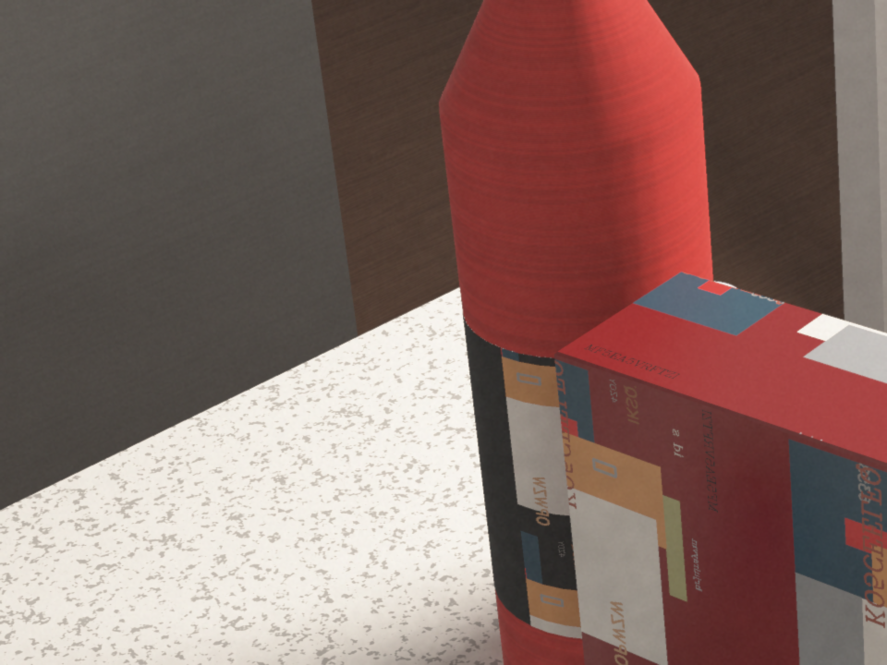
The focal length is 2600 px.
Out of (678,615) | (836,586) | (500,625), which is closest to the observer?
(836,586)

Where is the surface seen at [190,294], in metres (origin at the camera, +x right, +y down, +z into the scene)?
(-0.134, -0.020, 1.372)

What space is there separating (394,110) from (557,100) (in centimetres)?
304.1

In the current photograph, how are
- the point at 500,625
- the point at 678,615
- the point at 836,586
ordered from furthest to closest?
the point at 500,625 → the point at 678,615 → the point at 836,586

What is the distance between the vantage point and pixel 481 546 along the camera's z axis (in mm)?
1059

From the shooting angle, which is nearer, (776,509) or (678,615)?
(776,509)

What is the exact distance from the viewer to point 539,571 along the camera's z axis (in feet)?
3.018

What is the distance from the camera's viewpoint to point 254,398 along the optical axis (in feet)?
3.896

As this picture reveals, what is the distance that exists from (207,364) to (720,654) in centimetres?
63.6

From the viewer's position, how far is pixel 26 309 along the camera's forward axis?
4.287 feet

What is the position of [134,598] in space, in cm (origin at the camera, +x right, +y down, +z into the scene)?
(-12.5, 10.8, 105.3)

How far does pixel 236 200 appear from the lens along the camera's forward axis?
1373 mm

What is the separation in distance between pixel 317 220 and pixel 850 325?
656mm

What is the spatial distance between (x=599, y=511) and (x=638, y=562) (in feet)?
0.066

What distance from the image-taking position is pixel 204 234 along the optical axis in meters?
1.366

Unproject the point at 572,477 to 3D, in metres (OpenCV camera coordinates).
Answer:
(0.040, 0.046, 0.814)

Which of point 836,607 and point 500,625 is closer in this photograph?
point 836,607

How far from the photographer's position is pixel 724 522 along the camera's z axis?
77.4cm

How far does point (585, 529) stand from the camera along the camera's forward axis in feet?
2.692

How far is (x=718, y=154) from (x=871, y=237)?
25.90 inches

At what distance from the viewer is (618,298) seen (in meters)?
0.860

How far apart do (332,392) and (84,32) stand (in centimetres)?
23.5
